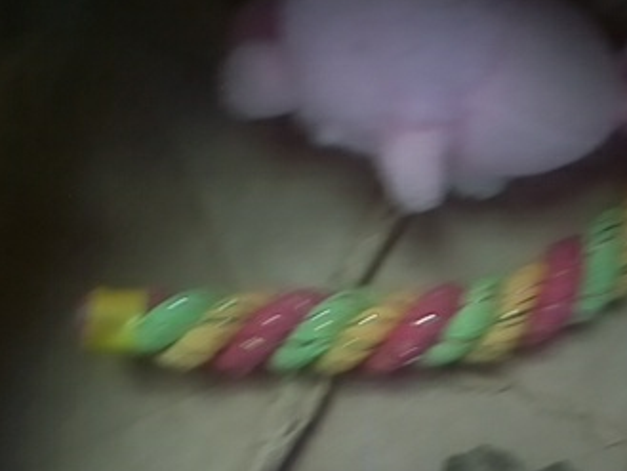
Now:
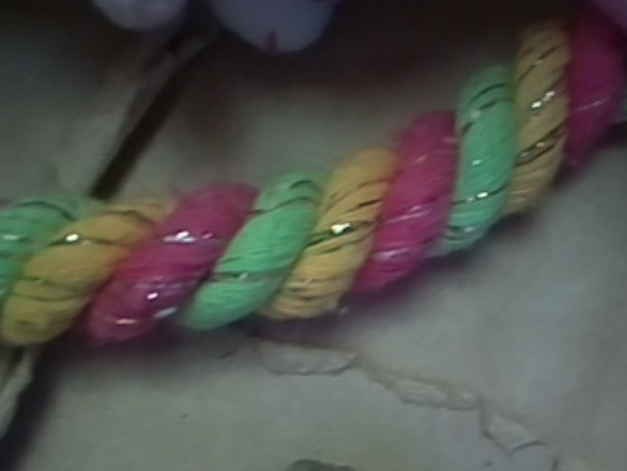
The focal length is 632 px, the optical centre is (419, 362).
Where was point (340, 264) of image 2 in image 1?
[512, 333]
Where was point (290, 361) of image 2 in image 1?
[471, 383]
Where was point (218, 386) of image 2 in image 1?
[427, 397]
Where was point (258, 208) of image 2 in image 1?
[466, 303]
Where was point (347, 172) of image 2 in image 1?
[518, 279]
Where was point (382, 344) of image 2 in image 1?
[528, 375]
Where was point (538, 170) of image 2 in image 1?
out of view
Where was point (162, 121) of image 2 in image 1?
[399, 234]
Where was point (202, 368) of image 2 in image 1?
[419, 386]
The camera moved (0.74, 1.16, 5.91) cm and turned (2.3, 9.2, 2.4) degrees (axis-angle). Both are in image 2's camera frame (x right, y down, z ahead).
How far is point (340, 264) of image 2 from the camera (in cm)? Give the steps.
Same point in image 1: (512, 333)
Lens distortion: small
Corrected for the turn = (512, 333) rotated by (-2.3, -9.2, -2.4) degrees = (409, 357)
Shift in y = 357 - 264 = 93 px
Pixels from centre = 357 - 362 = -5 px
Depth = (focal length * move down - pixels from centre * move ahead) / shift = (632 * 1.16 - (-5) * 5.91) / 93 = (733.12 - (-29.55)) / 93 = 762.67 / 93 = 8.2 cm
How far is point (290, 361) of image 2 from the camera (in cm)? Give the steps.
Same point in image 1: (471, 383)
Lens distortion: small
Corrected for the turn = (471, 383) rotated by (-2.3, -9.2, -2.4) degrees = (371, 408)
Shift in x = 371 - 290 = 81 px
Pixels from centre = 371 - 419 = -48 px
Depth = (focal length * move right - pixels from centre * move ahead) / shift = (632 * 0.74 - (-48) * 5.91) / 81 = (467.68 - (-283.68)) / 81 = 751.36 / 81 = 9.3 cm
